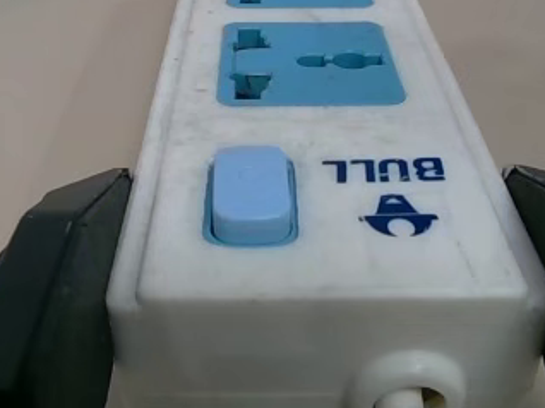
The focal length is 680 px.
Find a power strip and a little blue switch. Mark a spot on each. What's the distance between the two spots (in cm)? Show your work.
Power strip: at (326, 252), depth ~ 8.8 cm
Little blue switch: at (249, 201), depth ~ 9.1 cm
Gap in the image plane ~ 1.2 cm
Depth gap = 9.1 - 8.8 = 0.3 cm
Total distance = sqrt(gap in the image plane**2 + depth gap**2) = sqrt(1.2**2 + 0.3**2) = 1.2 cm
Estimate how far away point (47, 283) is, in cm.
6.9
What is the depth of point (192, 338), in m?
0.09
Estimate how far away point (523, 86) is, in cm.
19.7
